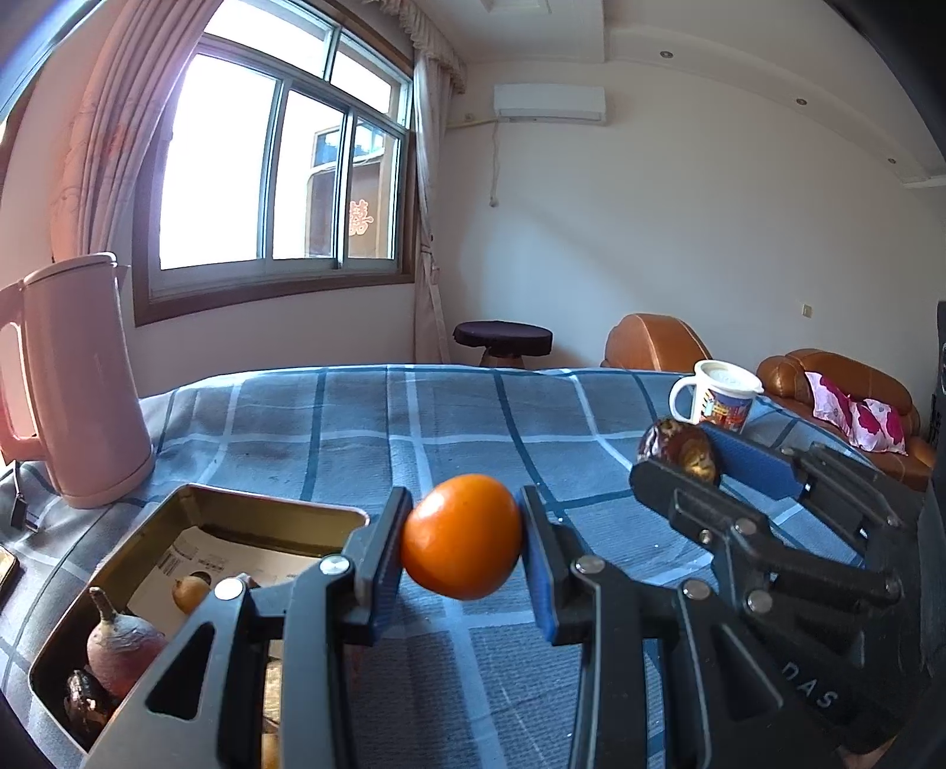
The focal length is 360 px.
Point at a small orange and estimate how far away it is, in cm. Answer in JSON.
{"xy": [461, 540], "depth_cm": 8.8}
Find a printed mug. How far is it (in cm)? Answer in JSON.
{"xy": [724, 393], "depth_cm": 34.6}
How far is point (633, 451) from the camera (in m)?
0.37
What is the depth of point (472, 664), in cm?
14.7
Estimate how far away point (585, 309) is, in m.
2.31
